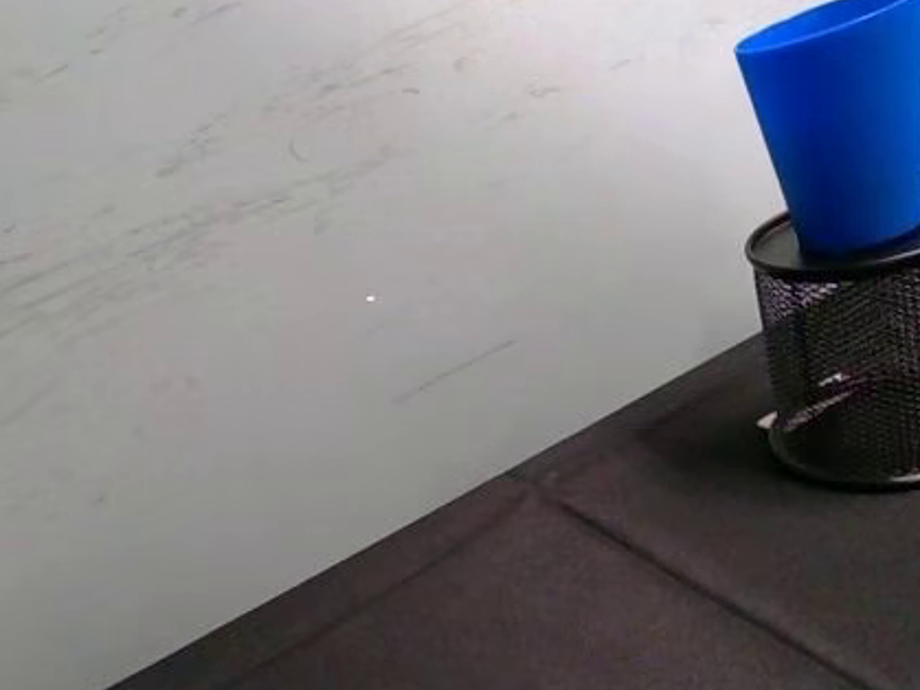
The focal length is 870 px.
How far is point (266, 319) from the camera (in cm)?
66.8
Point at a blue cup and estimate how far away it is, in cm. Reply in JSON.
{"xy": [835, 73], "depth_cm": 28.9}
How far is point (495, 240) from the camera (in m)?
0.705
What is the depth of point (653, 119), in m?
0.715
